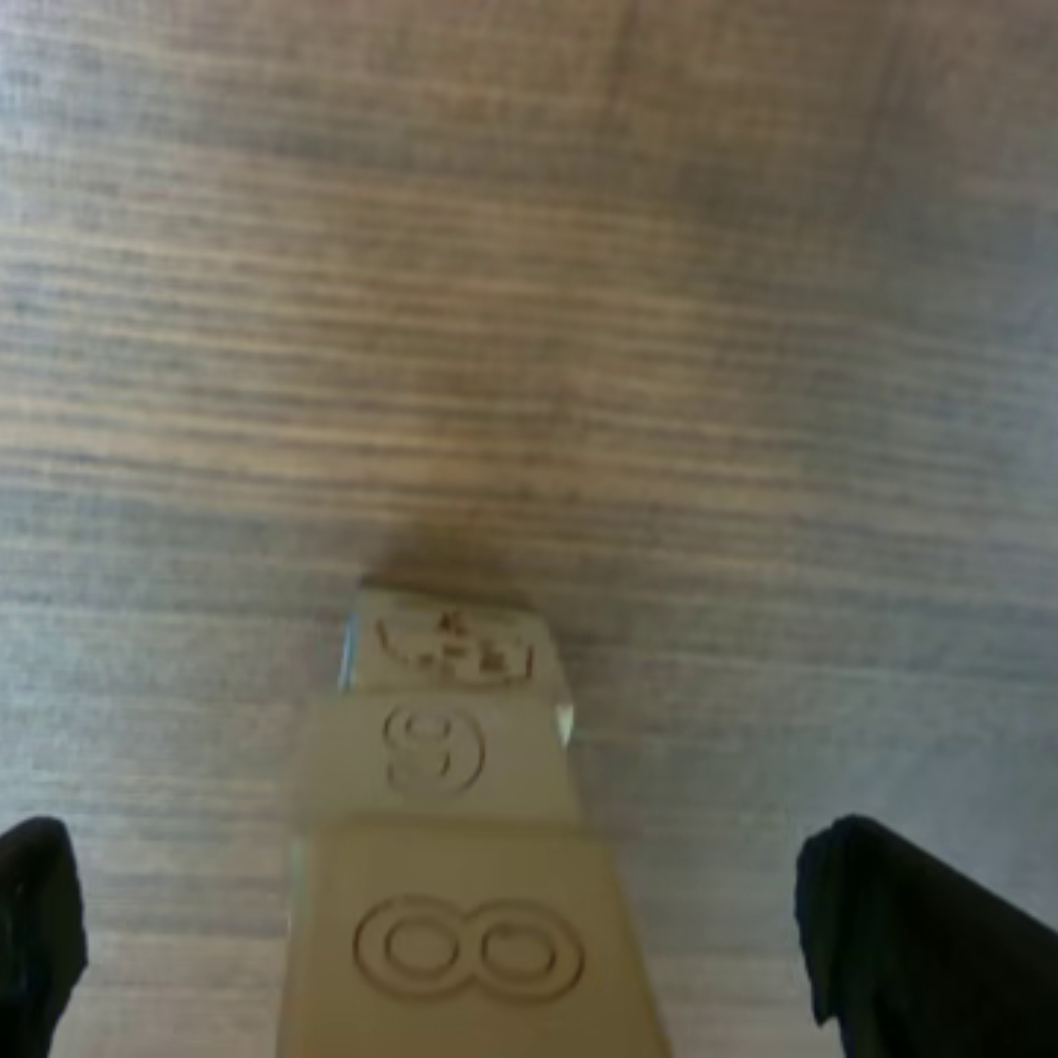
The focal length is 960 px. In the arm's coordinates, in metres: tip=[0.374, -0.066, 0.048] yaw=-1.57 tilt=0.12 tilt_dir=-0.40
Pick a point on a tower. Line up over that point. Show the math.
Tower: at (427, 747)
Going straight down, the gripper lands at: (448, 869)
Gap right in the image ≈ -0.002 m
Gap up in the image ≈ 0.004 m
Image right, in the arm's axes = (cos(yaw), sin(yaw)) = (cos(-1.57), sin(-1.57)) = (0.001, -1.000)
Image up, in the arm's axes = (-sin(yaw), cos(yaw)) = (1.000, 0.001)
Move = gap right · image right + gap up · image up = -0.002 · (0.001, -1.000) + 0.004 · (1.000, 0.001) = (0.004, 0.002) m
New position = tip + move = (0.374, -0.066) + (0.004, 0.002) = (0.378, -0.064) m
Distance to move = √(0.004² + 0.002²) = 0.004 m
Lined up before moving (within 0.02 m)? 0.004 < 0.02, so yes
